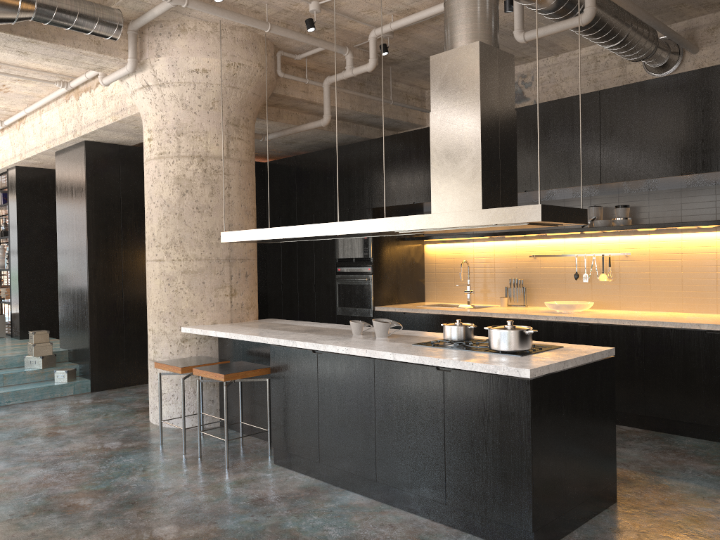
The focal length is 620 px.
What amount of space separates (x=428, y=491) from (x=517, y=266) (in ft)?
14.1

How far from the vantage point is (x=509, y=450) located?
10.5 ft

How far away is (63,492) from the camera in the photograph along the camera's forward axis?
4.16 m

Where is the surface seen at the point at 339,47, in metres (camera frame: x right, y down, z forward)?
(-0.20, -2.16, 6.05)

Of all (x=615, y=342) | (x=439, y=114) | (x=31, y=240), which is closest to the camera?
(x=439, y=114)

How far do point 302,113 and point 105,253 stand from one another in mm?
2940

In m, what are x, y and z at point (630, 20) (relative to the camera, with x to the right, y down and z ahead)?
(2.26, -2.08, 5.21)

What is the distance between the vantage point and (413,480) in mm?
3679

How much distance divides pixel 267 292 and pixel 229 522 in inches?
228

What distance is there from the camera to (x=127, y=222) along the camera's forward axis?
7.80m

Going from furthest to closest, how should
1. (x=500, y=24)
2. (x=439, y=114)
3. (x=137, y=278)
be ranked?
(x=137, y=278) → (x=500, y=24) → (x=439, y=114)

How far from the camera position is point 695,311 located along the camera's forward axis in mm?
6046

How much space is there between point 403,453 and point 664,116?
365cm

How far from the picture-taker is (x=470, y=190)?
370 cm

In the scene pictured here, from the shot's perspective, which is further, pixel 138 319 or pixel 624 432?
pixel 138 319

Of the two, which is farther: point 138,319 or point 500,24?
point 138,319

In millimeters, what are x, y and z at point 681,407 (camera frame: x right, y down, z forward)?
(2682, 1146, 5199)

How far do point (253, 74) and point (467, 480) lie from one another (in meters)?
4.17

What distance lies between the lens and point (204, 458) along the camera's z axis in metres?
4.86

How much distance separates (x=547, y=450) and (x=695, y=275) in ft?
12.2

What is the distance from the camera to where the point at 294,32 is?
18.6 ft

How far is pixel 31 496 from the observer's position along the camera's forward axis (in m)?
4.10
